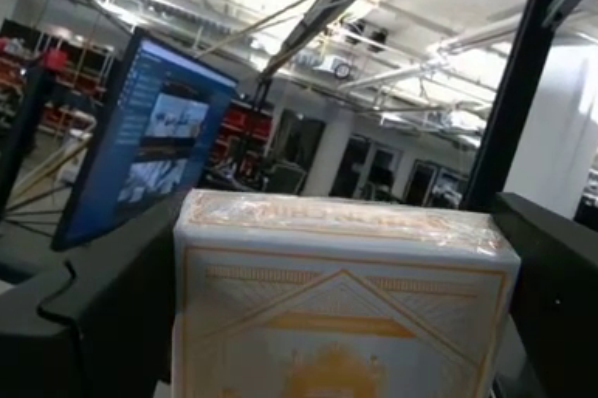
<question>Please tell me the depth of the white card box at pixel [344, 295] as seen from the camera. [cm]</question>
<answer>9.1cm</answer>
